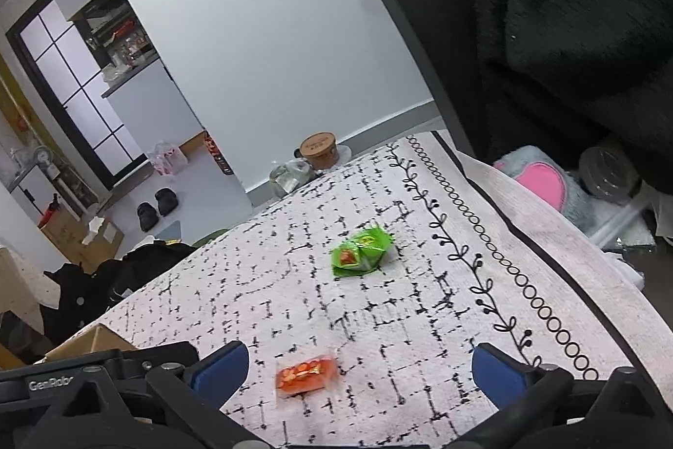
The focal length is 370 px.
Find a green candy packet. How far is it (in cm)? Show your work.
Pixel: (358, 255)
Opposite edges: (351, 237), (372, 270)
Size in pixels = √((372 - 351)² + (270 - 237)²) = 39 px
Physical size ≈ 3.6 cm
Distance from the camera = focal length × physical size / size in pixels = 370 × 3.6 / 39 = 34.2 cm
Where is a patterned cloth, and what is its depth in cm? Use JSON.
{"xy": [461, 280], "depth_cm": 27.8}
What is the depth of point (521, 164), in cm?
27.6
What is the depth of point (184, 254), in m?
1.185
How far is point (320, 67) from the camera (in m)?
1.205
